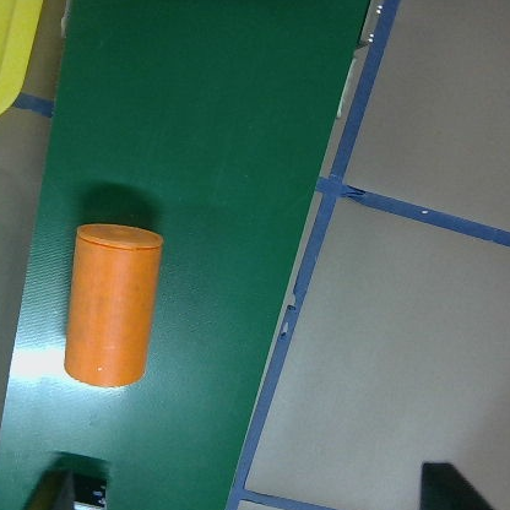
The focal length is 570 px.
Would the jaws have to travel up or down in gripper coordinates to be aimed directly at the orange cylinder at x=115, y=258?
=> Up.
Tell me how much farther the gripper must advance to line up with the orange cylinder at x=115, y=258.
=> About 13.3 centimetres.
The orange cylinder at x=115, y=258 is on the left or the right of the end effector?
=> Left.
